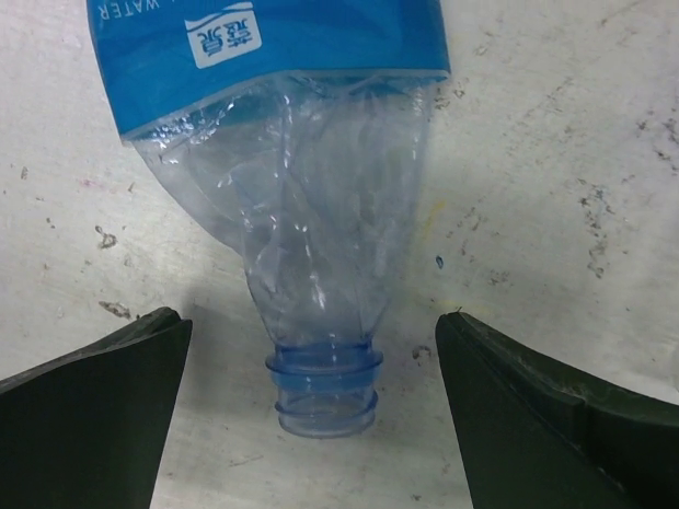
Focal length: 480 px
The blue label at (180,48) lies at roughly 10 centimetres from the camera.
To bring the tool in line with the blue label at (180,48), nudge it left.
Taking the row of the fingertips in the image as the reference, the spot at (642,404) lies below it.
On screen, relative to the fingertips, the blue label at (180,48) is higher.
